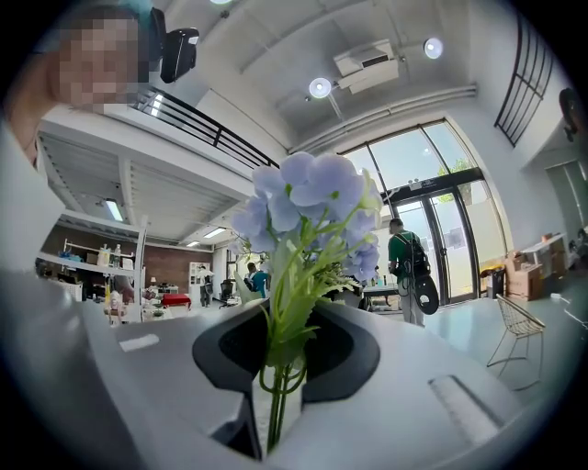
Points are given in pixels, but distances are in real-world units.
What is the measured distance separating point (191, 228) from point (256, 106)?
412.7cm

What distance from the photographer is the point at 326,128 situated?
368.8 cm

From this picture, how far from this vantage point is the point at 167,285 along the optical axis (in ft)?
13.983

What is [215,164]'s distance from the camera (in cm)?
170.2

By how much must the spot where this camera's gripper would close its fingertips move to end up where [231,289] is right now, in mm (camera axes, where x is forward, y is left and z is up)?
(4972, 2387, -2315)

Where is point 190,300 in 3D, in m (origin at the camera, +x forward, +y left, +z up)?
(2.862, 2.542, -1.781)

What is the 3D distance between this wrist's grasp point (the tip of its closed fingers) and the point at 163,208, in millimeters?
3922

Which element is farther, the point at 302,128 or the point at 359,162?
the point at 302,128

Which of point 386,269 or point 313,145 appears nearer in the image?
point 386,269

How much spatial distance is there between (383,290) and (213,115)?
4.522m

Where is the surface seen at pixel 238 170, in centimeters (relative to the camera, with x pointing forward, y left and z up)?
(192.4, 78.8, 90.8)

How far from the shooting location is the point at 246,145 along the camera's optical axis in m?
2.512

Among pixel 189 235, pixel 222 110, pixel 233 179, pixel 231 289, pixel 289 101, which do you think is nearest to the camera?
pixel 233 179

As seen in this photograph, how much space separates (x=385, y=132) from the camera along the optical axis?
2924 mm

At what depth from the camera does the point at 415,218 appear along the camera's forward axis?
2.428 m

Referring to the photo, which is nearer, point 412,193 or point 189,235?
point 412,193

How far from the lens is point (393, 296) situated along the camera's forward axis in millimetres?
1805

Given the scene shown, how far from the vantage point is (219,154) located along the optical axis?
1.677 metres

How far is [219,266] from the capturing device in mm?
5440

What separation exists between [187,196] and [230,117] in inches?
80.11

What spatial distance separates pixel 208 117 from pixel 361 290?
429.9 centimetres

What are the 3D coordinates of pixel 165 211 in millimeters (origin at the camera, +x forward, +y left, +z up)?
(2698, 3042, 463)

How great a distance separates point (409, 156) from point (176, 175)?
4672 millimetres

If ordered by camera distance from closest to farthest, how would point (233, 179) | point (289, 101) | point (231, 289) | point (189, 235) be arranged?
point (233, 179), point (289, 101), point (189, 235), point (231, 289)

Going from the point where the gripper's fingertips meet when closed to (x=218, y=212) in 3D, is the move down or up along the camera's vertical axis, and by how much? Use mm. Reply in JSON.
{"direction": "up", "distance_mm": 456}

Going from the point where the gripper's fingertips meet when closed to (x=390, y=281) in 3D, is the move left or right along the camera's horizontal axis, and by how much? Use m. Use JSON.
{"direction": "right", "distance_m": 2.111}

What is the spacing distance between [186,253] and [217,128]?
17.106ft
